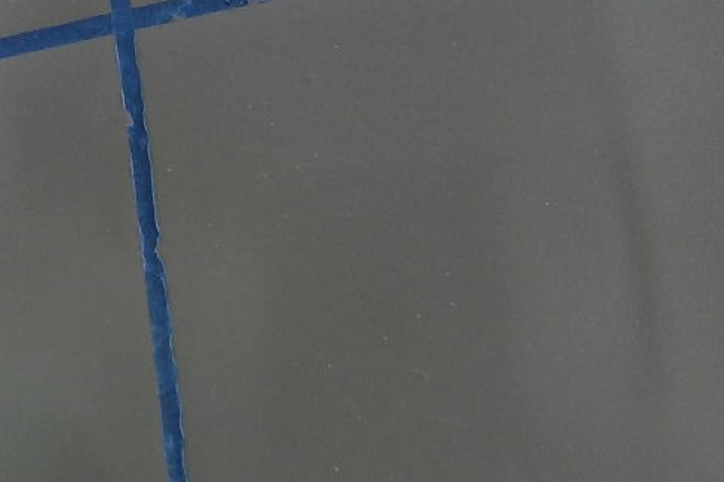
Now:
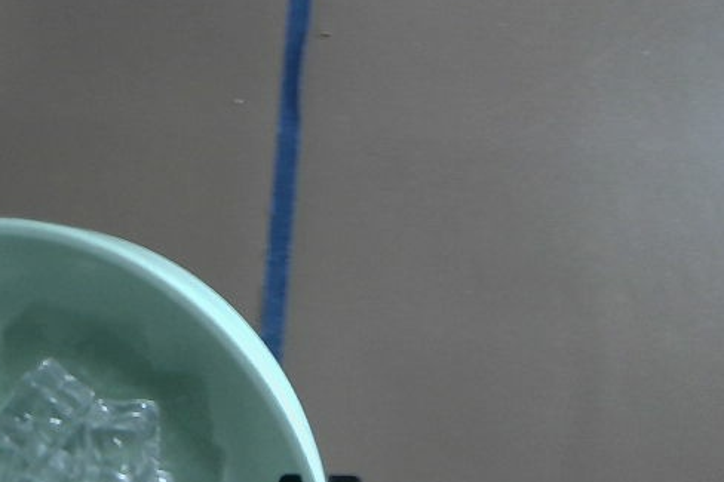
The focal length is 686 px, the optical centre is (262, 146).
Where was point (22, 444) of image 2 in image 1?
out of view
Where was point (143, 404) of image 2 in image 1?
out of view
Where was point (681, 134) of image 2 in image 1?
out of view
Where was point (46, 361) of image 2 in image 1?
out of view
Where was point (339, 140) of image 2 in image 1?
out of view
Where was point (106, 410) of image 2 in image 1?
out of view
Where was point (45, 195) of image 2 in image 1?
out of view
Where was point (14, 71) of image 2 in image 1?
out of view
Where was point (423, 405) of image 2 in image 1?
out of view
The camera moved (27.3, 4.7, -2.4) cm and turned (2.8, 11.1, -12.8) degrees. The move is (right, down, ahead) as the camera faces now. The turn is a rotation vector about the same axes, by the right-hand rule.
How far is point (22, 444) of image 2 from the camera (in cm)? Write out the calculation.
Same point in image 1: out of view, so can't triangulate
Estimated depth: about 19.0 cm
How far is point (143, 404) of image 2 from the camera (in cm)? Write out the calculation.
Same point in image 1: out of view, so can't triangulate
Estimated depth: about 19.5 cm
